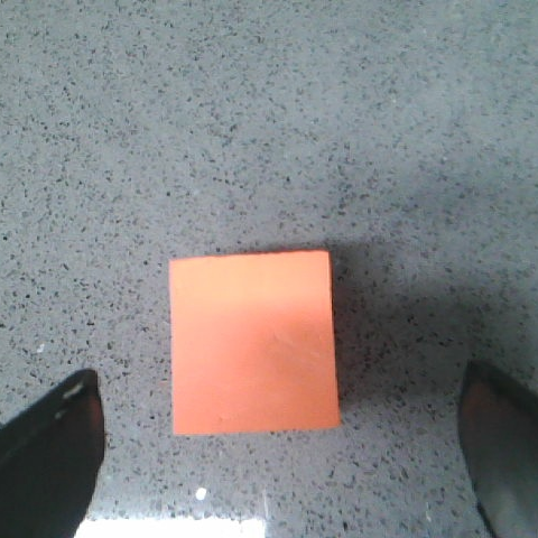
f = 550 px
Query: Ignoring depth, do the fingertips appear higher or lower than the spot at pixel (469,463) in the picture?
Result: higher
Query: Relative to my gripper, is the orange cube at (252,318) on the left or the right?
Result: left
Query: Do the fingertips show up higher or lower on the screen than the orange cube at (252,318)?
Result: lower
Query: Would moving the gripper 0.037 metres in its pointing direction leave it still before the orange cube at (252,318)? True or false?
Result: true
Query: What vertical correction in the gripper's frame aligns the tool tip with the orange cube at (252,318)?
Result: down 0.021 metres
